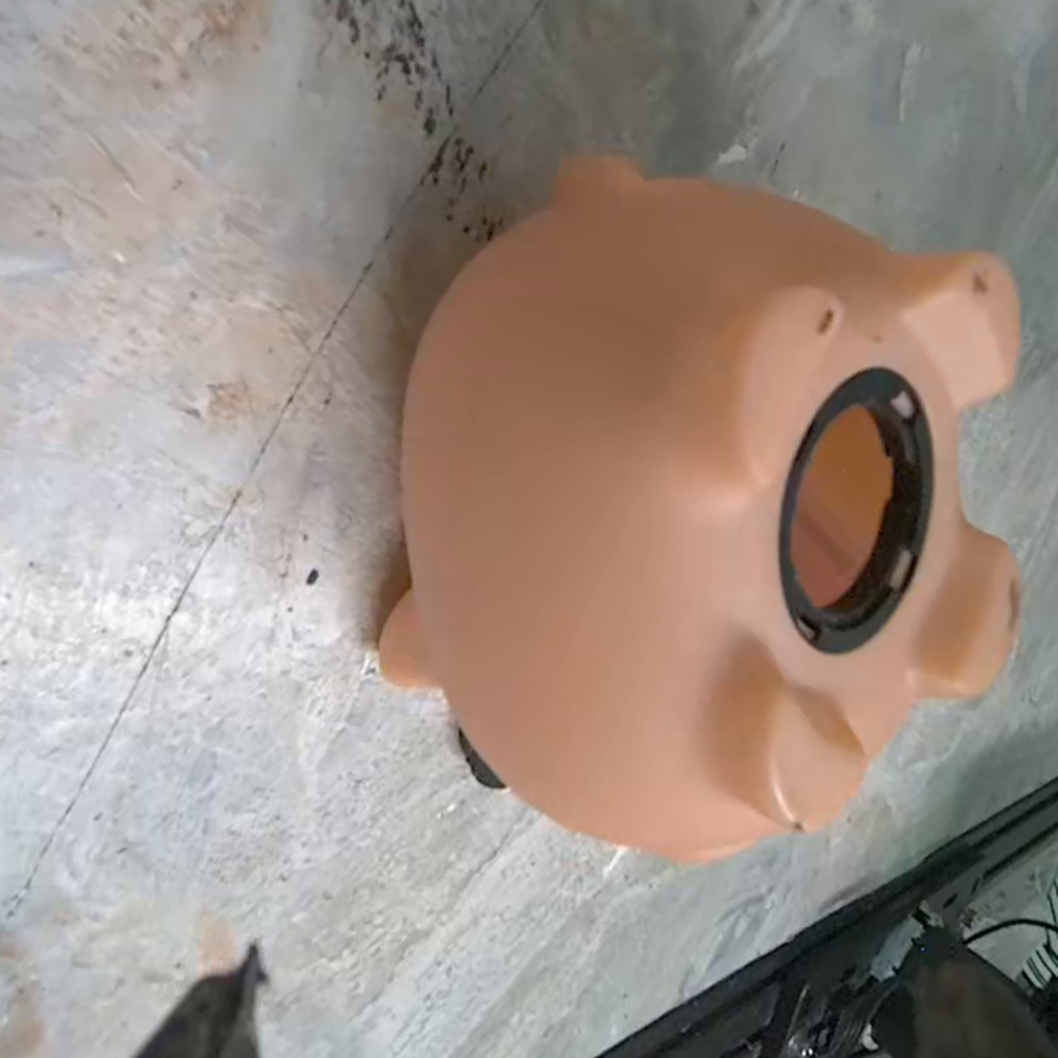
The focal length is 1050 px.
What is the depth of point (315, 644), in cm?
22.0
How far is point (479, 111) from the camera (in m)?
0.207
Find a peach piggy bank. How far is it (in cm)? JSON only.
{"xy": [708, 574], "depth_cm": 15.4}
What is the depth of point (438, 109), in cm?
20.1
